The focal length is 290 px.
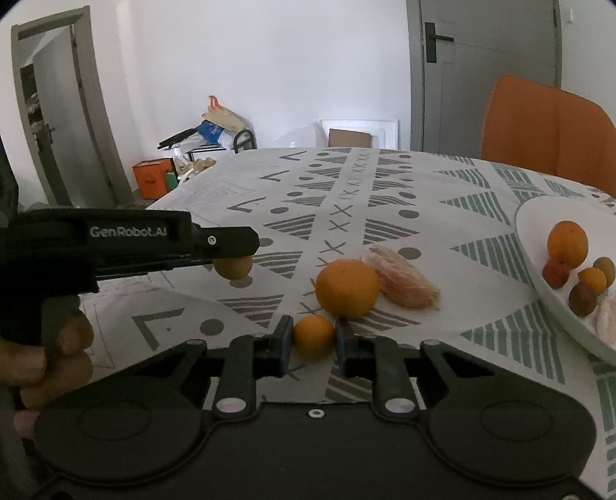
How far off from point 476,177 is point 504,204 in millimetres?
70

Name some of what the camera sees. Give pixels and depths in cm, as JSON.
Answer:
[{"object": "patterned tablecloth", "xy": [385, 192], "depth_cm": 30.0}, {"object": "peeled citrus segment", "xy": [402, 282], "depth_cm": 17.8}, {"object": "white plate", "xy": [539, 219], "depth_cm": 19.6}, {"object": "small orange", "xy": [314, 336], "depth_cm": 12.0}, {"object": "yellowish round fruit", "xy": [232, 267], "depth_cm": 17.9}]

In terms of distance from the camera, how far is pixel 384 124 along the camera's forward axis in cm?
145.6

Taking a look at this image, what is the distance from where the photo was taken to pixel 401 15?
1.054 meters

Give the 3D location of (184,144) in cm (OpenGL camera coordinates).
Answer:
(-89.7, 75.0, -170.4)

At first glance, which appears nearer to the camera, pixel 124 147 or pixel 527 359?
pixel 527 359

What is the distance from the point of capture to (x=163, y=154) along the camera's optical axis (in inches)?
80.78

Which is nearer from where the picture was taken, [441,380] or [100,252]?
[441,380]

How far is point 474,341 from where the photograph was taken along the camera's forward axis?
0.494ft

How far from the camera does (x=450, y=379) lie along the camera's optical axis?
63 mm

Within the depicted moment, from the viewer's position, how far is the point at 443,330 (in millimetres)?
162

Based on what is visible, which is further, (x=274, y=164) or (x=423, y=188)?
(x=274, y=164)

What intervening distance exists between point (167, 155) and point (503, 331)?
2.449m

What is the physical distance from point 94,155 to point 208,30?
1.547 metres

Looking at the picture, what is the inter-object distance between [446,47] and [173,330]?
162.6 centimetres

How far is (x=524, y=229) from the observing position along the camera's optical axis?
181 millimetres

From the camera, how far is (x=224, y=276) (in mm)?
185

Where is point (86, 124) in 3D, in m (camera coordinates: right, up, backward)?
(-2.048, 1.161, -1.747)
